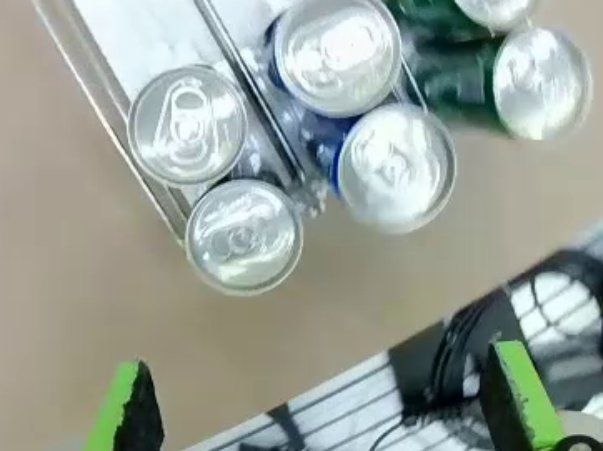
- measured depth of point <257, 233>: 26.1 cm
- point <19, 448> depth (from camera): 41.4 cm
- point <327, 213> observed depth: 39.6 cm
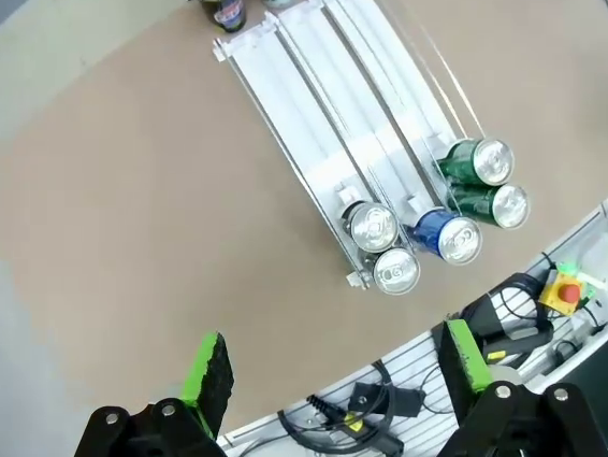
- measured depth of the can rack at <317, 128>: 50.5 cm
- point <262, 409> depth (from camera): 56.2 cm
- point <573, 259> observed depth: 69.3 cm
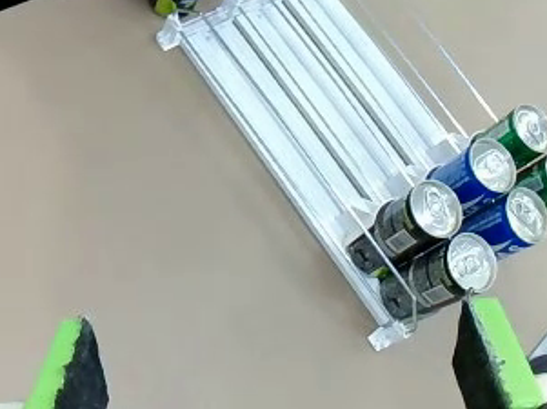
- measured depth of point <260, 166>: 63.8 cm
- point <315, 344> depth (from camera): 59.5 cm
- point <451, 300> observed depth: 55.5 cm
